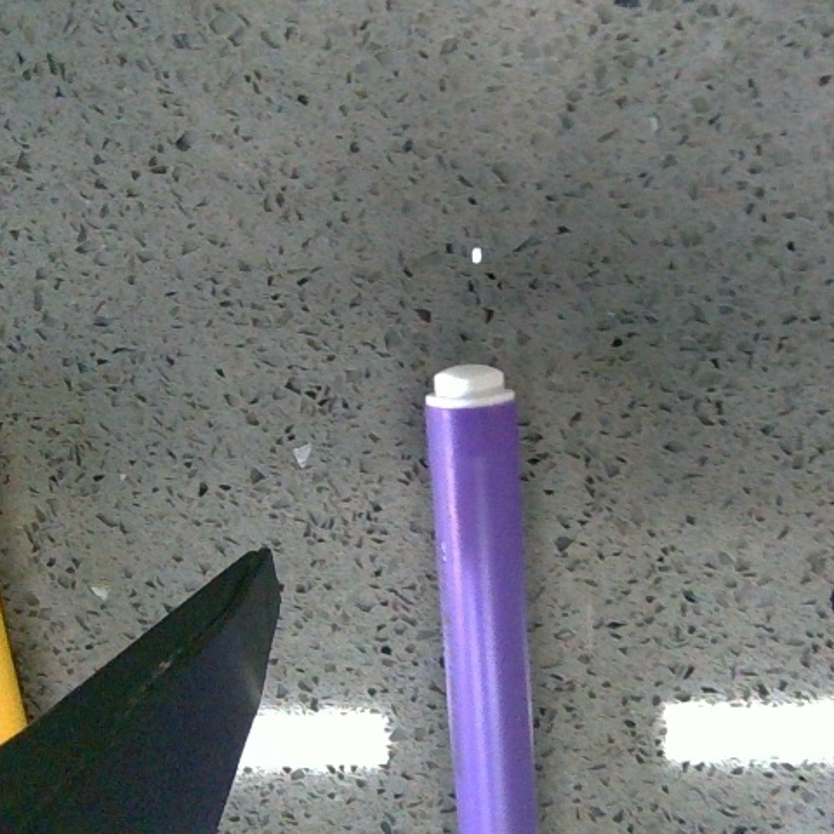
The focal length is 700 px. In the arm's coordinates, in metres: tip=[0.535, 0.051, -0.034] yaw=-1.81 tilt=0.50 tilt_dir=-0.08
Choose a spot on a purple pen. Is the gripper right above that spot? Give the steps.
Purple pen: pixel (482, 593)
Spot straight below the gripper: (539, 535)
Error right in the picture ≈ -0.009 m
Error up in the picture ≈ -0.008 m
Picture right, in the arm's axes = (cos(yaw), sin(yaw)) = (cos(-1.81), sin(-1.81)) = (-0.237, -0.972)
Picture up, in the arm's axes = (-sin(yaw), cos(yaw)) = (0.972, -0.237)
Move = error right · picture right + error up · picture up = -0.009 · (-0.237, -0.972) + (-0.008) · (0.972, -0.237) = (-0.006, 0.011) m
New position = tip + move = (0.535, 0.051) + (-0.006, 0.011) = (0.529, 0.062) m
Distance to move = √((-0.006)² + 0.011²) = 0.013 m
Lined up (within 0.02 m)? 0.013 < 0.02, so yes
